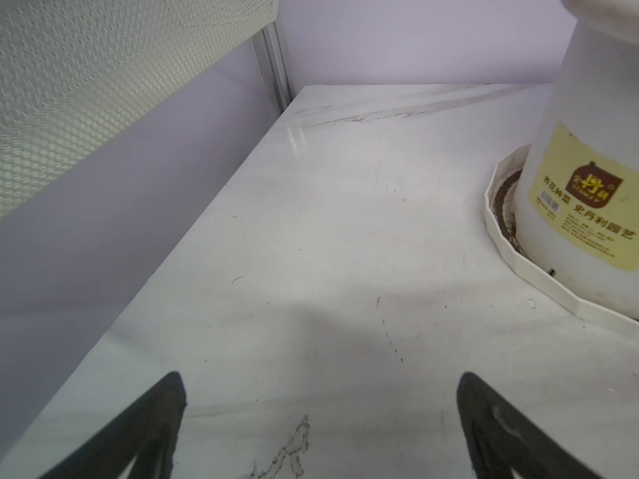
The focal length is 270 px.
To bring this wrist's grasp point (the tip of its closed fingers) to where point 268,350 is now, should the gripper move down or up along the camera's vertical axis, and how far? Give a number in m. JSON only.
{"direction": "down", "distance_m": 0.022}

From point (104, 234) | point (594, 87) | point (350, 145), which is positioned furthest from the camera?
point (350, 145)

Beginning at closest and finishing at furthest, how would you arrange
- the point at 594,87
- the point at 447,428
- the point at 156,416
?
the point at 156,416
the point at 594,87
the point at 447,428

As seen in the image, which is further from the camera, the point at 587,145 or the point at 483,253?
the point at 483,253

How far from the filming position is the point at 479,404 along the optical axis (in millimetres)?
83

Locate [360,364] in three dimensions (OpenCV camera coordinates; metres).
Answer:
(0.026, 0.074, 0.171)

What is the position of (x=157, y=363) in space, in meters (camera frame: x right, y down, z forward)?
(-0.117, 0.084, 0.198)

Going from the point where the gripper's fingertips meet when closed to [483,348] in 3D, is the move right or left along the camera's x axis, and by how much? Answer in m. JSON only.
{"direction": "right", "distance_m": 0.099}

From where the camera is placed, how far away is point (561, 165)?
0.137 metres

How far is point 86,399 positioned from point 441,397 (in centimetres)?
23.7

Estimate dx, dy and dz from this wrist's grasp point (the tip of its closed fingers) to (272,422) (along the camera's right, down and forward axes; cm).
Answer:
(-2.8, 5.2, 6.7)

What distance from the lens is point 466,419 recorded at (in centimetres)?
9.1

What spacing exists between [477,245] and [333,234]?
4.48 inches

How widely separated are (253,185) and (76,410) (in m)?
0.224

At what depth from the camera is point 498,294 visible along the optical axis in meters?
0.178

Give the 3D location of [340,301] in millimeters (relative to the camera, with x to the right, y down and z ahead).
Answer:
(15, 43, 199)

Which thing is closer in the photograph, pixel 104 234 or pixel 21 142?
pixel 21 142

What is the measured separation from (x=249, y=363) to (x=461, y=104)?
34.1 cm

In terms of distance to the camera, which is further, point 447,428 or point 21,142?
point 447,428

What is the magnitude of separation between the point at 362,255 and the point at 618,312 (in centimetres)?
15.2

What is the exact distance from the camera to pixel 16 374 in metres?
0.210

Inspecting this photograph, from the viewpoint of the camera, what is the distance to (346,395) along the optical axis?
0.162m

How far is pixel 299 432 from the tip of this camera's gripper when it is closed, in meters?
0.082

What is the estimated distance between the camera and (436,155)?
273 millimetres

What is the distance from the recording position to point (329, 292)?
0.673ft

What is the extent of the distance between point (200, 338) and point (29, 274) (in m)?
0.140

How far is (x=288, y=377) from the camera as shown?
0.175 meters
